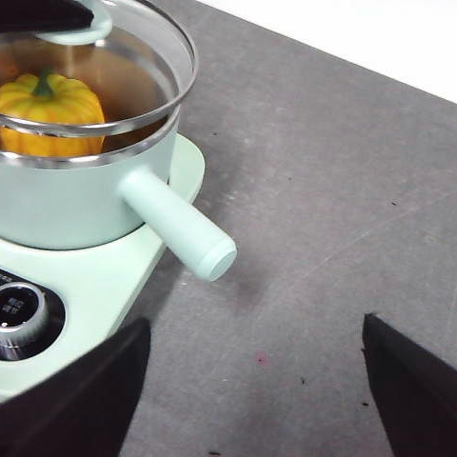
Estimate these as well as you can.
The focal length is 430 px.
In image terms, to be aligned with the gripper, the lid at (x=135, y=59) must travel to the right.
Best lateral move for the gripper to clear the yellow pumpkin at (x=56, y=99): right.
